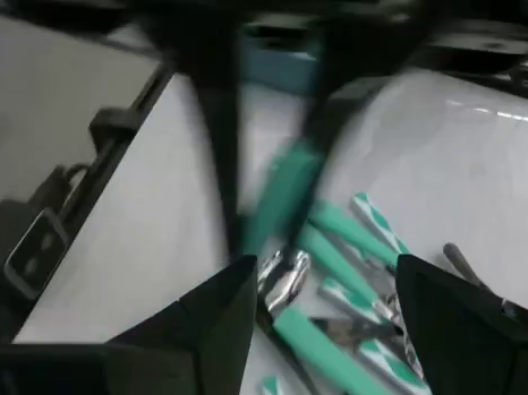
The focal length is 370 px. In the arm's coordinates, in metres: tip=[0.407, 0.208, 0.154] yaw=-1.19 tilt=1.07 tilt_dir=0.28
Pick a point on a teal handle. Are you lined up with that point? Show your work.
Teal handle: at (303, 335)
Spot straight below the gripper: (266, 387)
Offset right in the picture ~ 0.021 m
Offset up in the picture ~ 0.030 m
Picture right, in the arm's axes = (cos(yaw), sin(yaw)) = (cos(-1.19), sin(-1.19)) = (0.372, -0.928)
Picture up, in the arm's axes = (-sin(yaw), cos(yaw)) = (0.928, 0.372)
Move = offset right * picture right + offset up * picture up = 0.021 * (0.372, -0.928) + 0.030 * (0.928, 0.372) = (0.036, -0.008) m
Target = tip + move = (0.407, 0.208) + (0.036, -0.008) = (0.443, 0.200) m
Length of the move = sqrt(0.036**2 + (-0.008)**2) = 0.037 m
Lined up (within 0.02 m)? 0.037 >= 0.02, so no
